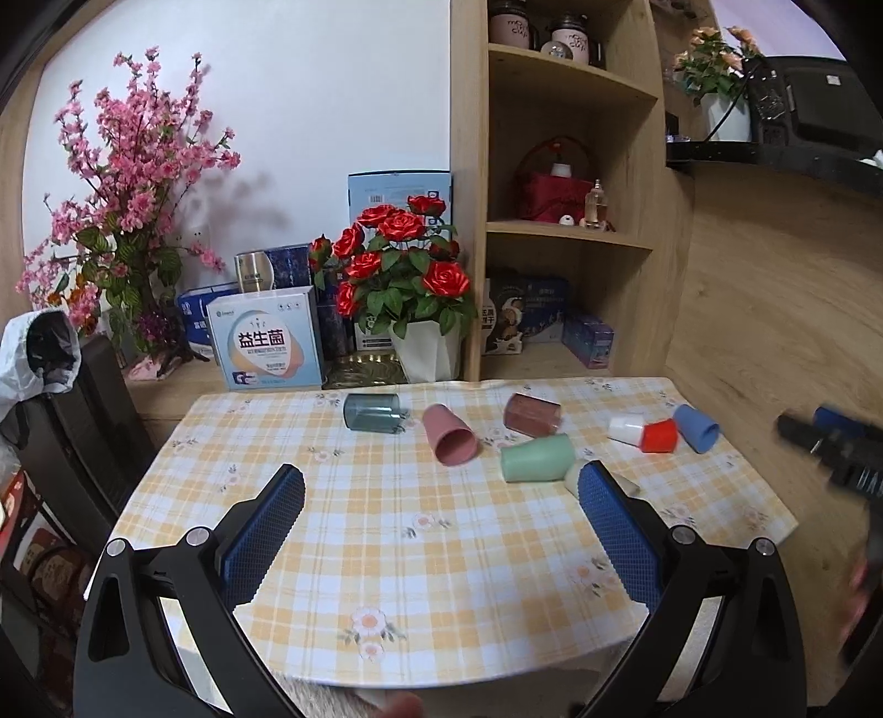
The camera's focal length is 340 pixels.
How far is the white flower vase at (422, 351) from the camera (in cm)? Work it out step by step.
Actual size ~ 12.8 cm
Edge pixels: (398, 354), (459, 348)
Apparent size = sqrt((459 - 398)**2 + (354 - 348)**2) = 61 px
Depth = focal length * actual size / apparent size = 340 * 12.8 / 61 = 71.3 cm
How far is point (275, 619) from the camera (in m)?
0.267
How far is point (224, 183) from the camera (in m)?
0.747
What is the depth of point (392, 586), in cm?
32.7
